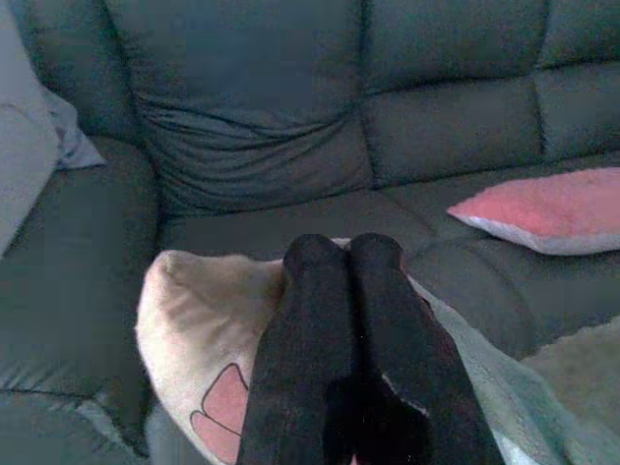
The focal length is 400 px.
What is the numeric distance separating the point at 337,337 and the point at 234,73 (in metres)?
0.816

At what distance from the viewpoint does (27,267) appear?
0.454 meters

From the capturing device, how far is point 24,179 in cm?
53.4

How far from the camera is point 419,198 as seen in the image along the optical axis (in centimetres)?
90.1

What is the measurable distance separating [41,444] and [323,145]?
713 mm

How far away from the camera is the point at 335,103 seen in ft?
2.957

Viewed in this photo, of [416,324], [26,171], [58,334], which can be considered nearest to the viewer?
[416,324]

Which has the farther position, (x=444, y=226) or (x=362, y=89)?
(x=362, y=89)

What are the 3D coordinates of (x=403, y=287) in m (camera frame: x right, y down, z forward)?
(0.018, 0.010, 0.075)

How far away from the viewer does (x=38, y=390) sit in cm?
37.6

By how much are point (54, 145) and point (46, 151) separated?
39 millimetres

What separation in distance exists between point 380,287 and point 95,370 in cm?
42.9

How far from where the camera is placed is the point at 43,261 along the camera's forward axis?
18.49 inches

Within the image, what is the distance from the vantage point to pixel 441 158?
0.982m

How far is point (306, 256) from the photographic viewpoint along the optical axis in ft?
0.282

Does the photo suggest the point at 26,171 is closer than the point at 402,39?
Yes

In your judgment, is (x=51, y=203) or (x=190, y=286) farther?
(x=51, y=203)

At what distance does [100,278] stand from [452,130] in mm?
843

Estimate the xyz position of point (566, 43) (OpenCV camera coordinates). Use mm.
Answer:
(669, -493, 1025)

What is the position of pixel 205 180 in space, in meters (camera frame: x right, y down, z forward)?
(-0.217, -0.107, 0.828)

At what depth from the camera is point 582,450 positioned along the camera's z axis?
0.095m

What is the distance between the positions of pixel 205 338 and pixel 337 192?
2.788 feet

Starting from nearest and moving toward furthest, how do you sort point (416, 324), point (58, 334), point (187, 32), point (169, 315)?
point (416, 324) → point (169, 315) → point (58, 334) → point (187, 32)
